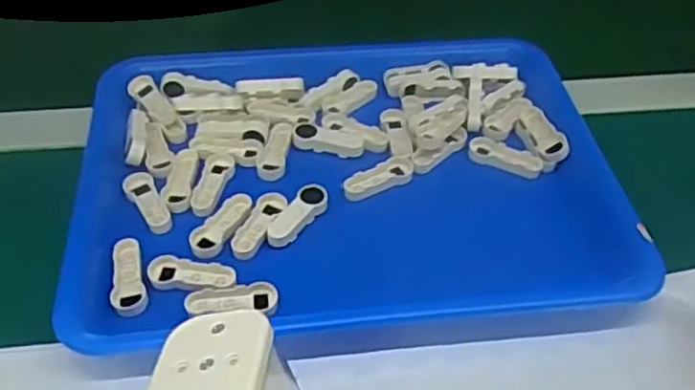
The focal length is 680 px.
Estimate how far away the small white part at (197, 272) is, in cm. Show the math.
Edges: (146, 271), (236, 273)
Real size ≈ 5.2 cm
Size in the image = √((236 − 146)² + (273 − 271)²) = 90 px
Distance = focal length × real size ÷ size in the image = 680 × 5.2 ÷ 90 = 39.3 cm
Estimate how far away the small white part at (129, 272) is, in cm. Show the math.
Edges: (119, 240), (132, 316)
Real size ≈ 4.5 cm
Size in the image = √((132 − 119)² + (316 − 240)²) = 77 px
Distance = focal length × real size ÷ size in the image = 680 × 4.5 ÷ 77 = 39.7 cm
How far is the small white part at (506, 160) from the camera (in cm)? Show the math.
Edges: (468, 145), (543, 168)
Real size ≈ 5.4 cm
Size in the image = √((543 − 468)² + (168 − 145)²) = 78 px
Distance = focal length × real size ÷ size in the image = 680 × 5.4 ÷ 78 = 47.1 cm
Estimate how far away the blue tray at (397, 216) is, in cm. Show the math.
Edges: (53, 308), (659, 250)
Real size ≈ 40.7 cm
Size in the image = √((659 − 53)² + (308 − 250)²) = 609 px
Distance = focal length × real size ÷ size in the image = 680 × 40.7 ÷ 609 = 45.4 cm
